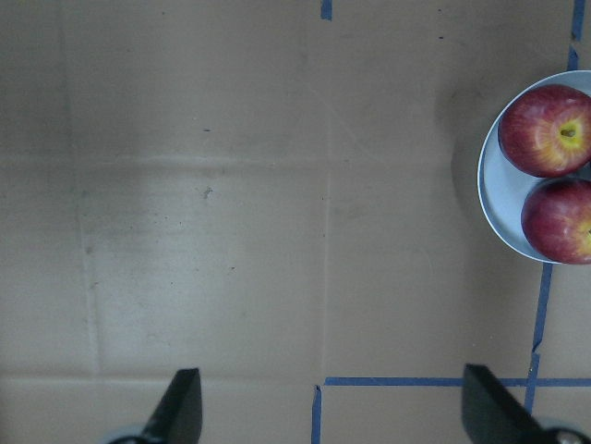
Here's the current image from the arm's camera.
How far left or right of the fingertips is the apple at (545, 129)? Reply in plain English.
Should be 0.188 meters to the right.
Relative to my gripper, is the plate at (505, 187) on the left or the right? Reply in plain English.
The answer is right.
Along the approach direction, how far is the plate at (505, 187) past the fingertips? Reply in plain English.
Estimated 0.261 meters.
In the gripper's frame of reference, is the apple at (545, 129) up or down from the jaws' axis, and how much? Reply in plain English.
Go 0.116 meters up.
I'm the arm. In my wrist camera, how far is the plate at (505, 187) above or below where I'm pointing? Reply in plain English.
That's 0.068 meters up, gripper frame.
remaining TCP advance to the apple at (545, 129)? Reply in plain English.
Roughly 0.195 meters.
